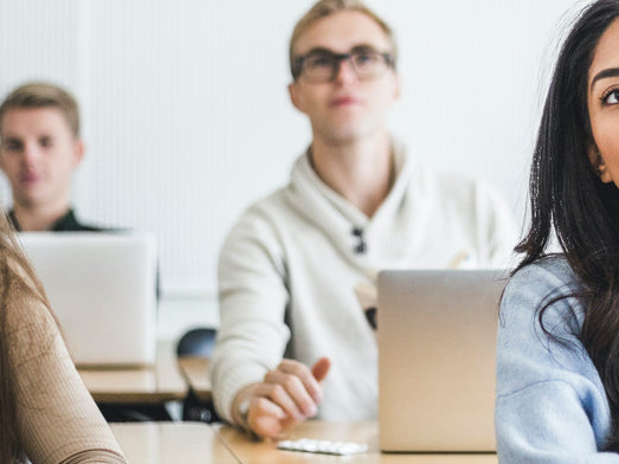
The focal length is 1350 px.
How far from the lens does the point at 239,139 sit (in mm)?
5320

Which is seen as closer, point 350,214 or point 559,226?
point 559,226

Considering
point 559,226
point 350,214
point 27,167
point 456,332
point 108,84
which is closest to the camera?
point 559,226

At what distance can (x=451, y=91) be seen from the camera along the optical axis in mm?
5357

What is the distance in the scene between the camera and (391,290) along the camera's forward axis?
6.84 feet

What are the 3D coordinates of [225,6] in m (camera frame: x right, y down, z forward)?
(-0.32, -0.88, 5.31)

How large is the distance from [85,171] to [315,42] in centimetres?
210

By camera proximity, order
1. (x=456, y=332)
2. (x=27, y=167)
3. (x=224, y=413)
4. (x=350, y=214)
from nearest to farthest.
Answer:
(x=456, y=332) < (x=224, y=413) < (x=350, y=214) < (x=27, y=167)

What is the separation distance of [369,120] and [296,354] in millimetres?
612

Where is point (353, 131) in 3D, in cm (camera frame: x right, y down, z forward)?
(11, -25, 336)

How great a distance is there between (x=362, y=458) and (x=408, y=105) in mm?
3387

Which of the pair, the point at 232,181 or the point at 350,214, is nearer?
the point at 350,214

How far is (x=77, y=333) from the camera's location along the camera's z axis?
312 centimetres

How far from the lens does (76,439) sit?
171cm

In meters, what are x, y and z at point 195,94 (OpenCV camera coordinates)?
(-0.44, -0.54, 5.31)

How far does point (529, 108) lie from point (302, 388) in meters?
3.11

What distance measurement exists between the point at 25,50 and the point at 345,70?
7.49 ft

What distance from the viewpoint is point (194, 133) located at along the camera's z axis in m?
5.30

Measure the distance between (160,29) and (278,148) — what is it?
647 millimetres

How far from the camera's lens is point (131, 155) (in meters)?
5.30

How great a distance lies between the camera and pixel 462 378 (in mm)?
2090

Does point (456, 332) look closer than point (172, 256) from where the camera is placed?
Yes

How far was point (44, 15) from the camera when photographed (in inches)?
209
